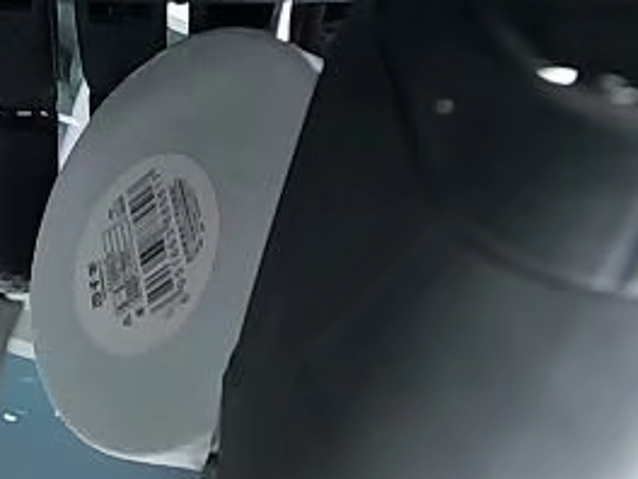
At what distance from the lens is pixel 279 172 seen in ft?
0.306

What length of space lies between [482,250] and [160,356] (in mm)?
60

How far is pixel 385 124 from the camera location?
0.052 metres

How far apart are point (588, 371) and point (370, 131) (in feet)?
0.071

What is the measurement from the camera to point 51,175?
14.0 cm

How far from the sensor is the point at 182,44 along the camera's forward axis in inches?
4.59

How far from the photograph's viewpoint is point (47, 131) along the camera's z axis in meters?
0.139

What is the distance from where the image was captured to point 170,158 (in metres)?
0.107

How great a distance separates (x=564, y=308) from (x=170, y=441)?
0.058 metres

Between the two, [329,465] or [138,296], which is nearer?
[329,465]

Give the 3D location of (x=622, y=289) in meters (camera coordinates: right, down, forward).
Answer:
(0.019, 0.003, 0.050)

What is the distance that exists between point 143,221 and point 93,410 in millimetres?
29

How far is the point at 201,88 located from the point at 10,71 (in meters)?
0.047

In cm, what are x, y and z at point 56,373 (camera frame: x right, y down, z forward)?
(-4.0, 2.1, 10.7)

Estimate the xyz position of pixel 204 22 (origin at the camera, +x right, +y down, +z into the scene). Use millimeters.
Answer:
(-19, -37, 121)

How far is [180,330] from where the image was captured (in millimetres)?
97

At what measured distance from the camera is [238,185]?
100 millimetres

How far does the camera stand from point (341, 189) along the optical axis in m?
0.055

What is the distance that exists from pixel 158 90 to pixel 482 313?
0.256 feet

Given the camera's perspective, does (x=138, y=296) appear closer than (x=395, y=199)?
No
